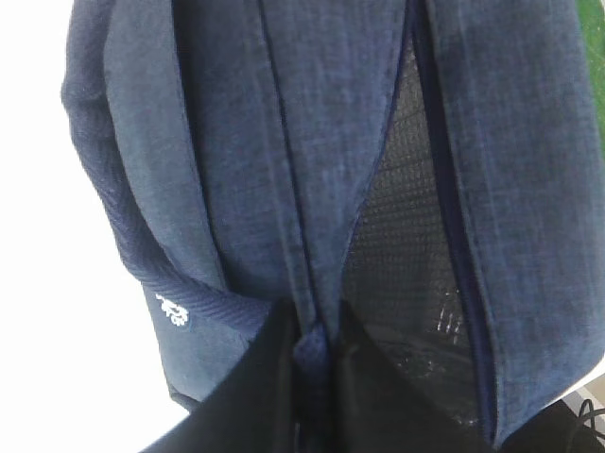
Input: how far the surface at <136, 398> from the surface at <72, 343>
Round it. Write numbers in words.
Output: five centimetres
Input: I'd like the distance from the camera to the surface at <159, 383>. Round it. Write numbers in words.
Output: thirty-one centimetres
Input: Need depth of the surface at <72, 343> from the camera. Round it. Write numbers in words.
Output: thirty centimetres
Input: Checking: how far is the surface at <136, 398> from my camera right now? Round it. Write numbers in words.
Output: thirty-one centimetres
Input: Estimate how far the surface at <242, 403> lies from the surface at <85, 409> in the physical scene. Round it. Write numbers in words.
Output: twenty-eight centimetres
